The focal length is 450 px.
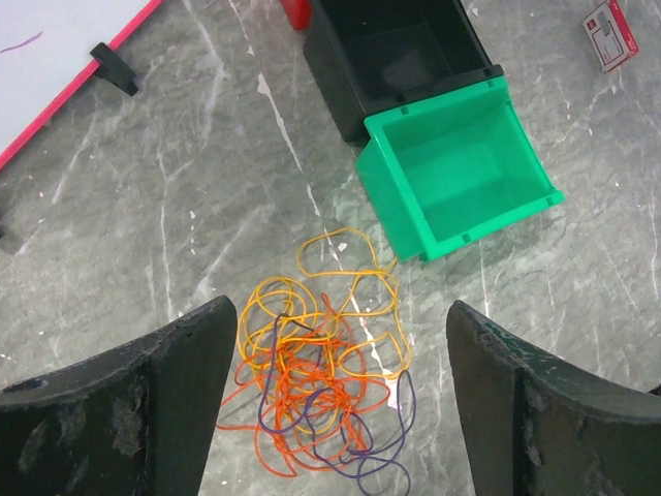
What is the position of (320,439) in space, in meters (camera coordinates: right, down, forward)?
(-0.007, 0.154, 0.359)

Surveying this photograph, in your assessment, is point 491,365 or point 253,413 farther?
point 253,413

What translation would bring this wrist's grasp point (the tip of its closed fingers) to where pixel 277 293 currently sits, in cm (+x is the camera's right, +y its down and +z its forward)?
(-4.7, 2.0, 22.7)

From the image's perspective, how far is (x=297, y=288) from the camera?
1.253ft

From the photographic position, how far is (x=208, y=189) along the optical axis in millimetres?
382

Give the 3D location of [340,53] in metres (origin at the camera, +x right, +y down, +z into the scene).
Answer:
(0.008, -0.150, 0.345)

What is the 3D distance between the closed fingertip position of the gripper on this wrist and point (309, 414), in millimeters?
241

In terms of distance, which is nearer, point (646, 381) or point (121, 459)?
point (121, 459)

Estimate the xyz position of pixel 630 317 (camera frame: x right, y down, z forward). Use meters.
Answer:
(0.320, 0.074, 0.452)

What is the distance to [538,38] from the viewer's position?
50.0 centimetres

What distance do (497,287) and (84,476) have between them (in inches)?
16.00

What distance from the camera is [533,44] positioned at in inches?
19.56

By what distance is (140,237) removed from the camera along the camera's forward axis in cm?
36.2

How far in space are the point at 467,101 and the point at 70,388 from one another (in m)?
0.367

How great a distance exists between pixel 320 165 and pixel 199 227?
0.119m

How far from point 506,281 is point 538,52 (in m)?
0.276

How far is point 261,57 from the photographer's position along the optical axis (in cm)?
41.7

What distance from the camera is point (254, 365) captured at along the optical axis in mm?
356

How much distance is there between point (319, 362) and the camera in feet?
1.211

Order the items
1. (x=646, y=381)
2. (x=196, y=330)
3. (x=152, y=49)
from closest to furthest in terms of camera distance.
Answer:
(x=196, y=330), (x=152, y=49), (x=646, y=381)

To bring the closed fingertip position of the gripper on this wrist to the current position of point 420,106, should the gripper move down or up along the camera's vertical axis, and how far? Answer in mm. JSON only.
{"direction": "up", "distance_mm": 131}

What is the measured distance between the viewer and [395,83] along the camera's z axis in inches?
17.45

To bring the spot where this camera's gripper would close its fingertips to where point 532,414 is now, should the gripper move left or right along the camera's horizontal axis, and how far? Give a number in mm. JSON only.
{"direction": "right", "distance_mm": 31}

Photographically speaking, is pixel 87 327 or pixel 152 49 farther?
pixel 152 49

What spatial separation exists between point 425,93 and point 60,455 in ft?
1.133

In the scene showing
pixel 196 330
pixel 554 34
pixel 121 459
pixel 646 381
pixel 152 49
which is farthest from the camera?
pixel 554 34

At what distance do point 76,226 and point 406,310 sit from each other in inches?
10.89
